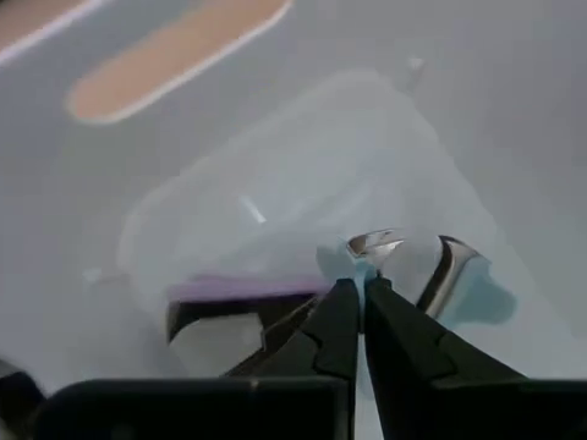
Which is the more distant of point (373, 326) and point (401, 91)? Point (401, 91)
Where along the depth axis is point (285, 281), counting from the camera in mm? 141mm
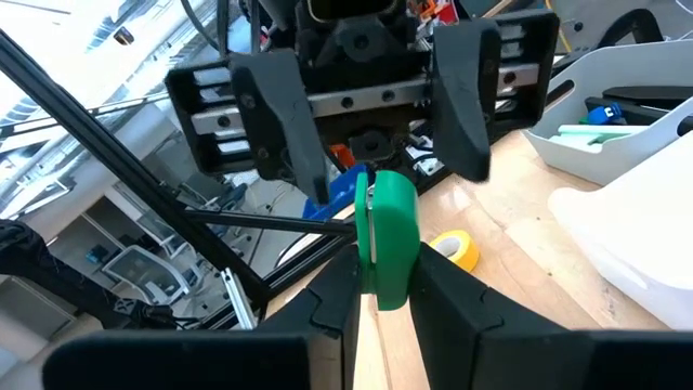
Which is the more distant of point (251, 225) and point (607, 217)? Point (251, 225)
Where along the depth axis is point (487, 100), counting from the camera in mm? 158mm
